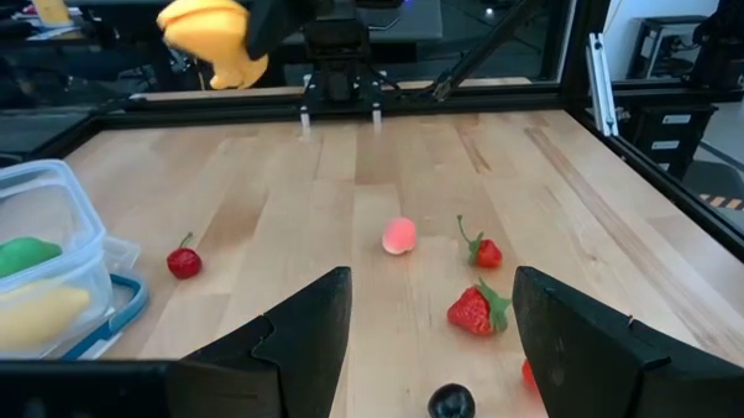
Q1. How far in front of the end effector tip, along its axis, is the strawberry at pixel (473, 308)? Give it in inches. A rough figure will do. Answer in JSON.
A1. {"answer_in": 5}

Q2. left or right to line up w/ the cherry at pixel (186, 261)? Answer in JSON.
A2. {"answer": "left"}

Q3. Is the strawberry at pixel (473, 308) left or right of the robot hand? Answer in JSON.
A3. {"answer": "right"}

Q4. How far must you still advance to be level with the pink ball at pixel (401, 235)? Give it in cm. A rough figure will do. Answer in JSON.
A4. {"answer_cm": 22}

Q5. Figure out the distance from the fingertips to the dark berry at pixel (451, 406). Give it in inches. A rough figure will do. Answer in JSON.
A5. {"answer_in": 5}

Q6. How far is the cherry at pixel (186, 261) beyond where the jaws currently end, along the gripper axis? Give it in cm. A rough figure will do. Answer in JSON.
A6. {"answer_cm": 19}

